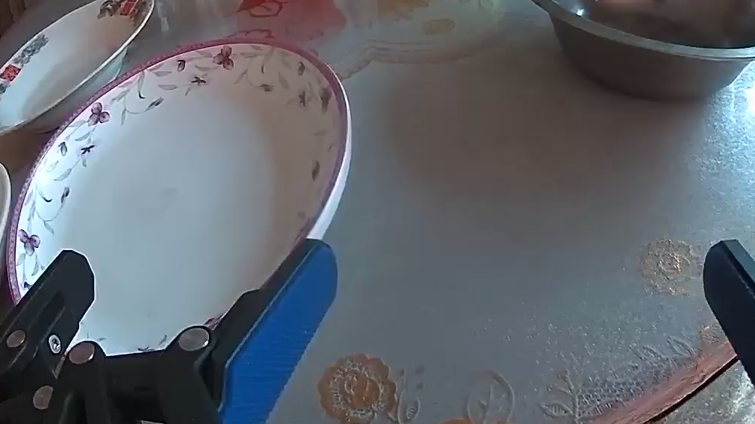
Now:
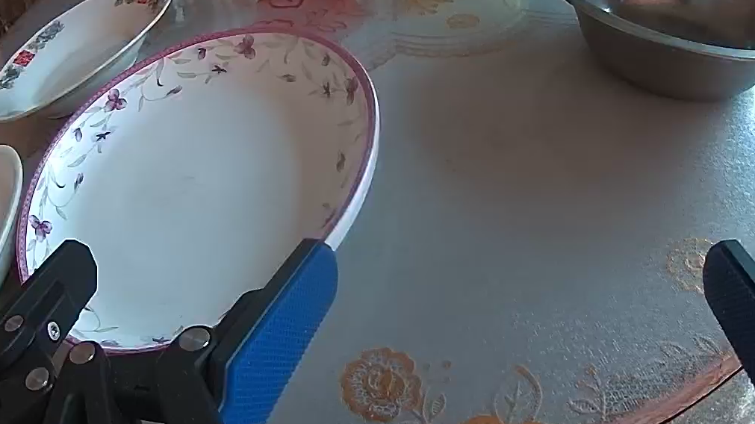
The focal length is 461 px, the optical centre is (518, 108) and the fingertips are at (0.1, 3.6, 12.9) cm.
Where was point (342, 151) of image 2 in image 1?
[318, 160]
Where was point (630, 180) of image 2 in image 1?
[603, 183]
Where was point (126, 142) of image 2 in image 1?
[110, 155]
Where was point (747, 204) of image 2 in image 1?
[722, 205]
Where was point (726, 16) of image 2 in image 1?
[703, 13]
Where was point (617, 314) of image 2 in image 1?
[589, 318]
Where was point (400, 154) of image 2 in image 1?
[376, 161]
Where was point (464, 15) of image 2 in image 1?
[440, 20]
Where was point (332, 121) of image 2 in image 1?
[308, 130]
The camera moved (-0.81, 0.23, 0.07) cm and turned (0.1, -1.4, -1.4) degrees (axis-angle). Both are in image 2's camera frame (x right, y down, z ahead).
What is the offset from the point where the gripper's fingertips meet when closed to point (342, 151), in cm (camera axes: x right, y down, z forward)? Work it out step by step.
Match in image 1: (318, 160)
Lens distortion: too large to triangulate
Estimated depth ≈ 19.4 cm
Right of the camera ≈ -7.8 cm
Down from the camera ≈ 1.9 cm
Offset = (right, down, depth) - fingertips = (-7.8, 1.9, 19.4) - (0.1, 3.6, 12.9) = (-7.9, -1.7, 6.5) cm
Would the fingertips close on that exact spot? no
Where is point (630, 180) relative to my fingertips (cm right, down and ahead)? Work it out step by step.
Match in image 1: (603, 183)
Lens distortion: too large to triangulate
Estimated depth ≈ 20.2 cm
Right of the camera ≈ 5.1 cm
Down from the camera ≈ 3.2 cm
Offset = (right, down, depth) - fingertips = (5.1, 3.2, 20.2) - (0.1, 3.6, 12.9) = (5.0, -0.4, 7.3) cm
Would the fingertips close on that exact spot? no
